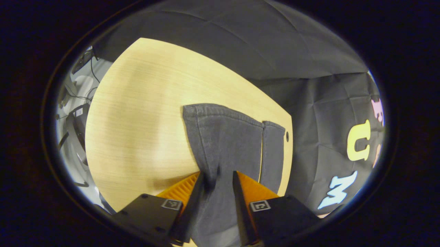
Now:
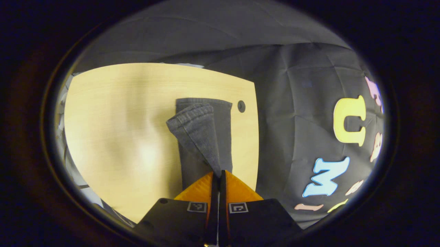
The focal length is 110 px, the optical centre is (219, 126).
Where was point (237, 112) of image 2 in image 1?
[286, 141]
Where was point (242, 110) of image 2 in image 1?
[287, 140]
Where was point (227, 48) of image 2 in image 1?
[262, 79]
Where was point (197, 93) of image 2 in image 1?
[272, 121]
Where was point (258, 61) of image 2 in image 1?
[288, 95]
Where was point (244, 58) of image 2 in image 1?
[275, 91]
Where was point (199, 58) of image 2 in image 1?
hidden
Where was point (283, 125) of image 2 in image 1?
[309, 153]
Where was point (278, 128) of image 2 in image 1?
[305, 156]
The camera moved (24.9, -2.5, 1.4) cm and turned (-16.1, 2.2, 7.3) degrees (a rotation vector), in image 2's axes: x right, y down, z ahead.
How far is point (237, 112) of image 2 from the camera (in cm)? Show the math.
In image 1: (286, 141)
Lens distortion: too large to triangulate
Depth by eye ≈ 50.0 cm
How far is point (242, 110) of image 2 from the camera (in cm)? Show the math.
In image 1: (287, 140)
Lens distortion: too large to triangulate
Depth by eye ≈ 52.3 cm
